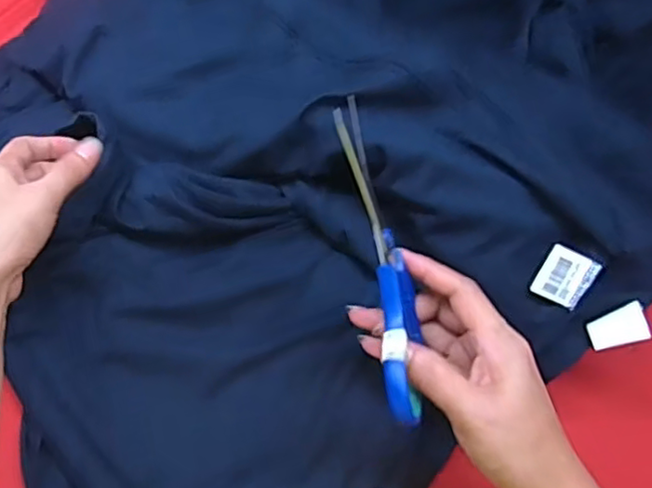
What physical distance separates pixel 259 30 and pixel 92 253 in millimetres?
211

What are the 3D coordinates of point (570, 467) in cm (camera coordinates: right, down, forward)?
(12.0, 11.3, 35.7)

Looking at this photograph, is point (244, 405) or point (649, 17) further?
point (649, 17)

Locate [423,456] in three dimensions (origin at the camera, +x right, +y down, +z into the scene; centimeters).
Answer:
(6.0, 14.2, 44.9)

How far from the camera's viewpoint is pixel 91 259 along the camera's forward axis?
421mm

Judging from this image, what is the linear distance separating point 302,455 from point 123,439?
123 mm

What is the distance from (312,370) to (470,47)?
270 millimetres

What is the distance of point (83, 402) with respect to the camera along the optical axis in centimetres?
41.0

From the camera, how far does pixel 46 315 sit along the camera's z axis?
411mm

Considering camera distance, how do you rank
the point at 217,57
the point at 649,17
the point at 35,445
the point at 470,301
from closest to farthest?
the point at 470,301 < the point at 35,445 < the point at 217,57 < the point at 649,17

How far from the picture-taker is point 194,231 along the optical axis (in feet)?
1.48

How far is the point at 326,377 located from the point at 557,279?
0.543ft

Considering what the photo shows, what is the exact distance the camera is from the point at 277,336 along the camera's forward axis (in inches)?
18.23

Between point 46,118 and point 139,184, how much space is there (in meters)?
0.12

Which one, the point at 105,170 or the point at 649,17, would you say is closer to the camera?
the point at 105,170

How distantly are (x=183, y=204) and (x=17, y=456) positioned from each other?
0.21m

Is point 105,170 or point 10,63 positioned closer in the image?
point 105,170

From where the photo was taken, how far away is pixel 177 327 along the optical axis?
1.457ft

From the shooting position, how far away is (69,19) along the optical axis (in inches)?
18.41

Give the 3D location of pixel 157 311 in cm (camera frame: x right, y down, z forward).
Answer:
(-12.5, 4.9, 44.1)

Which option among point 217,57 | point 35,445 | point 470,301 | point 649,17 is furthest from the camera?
point 649,17

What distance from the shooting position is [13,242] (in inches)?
12.89

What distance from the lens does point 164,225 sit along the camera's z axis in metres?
0.44
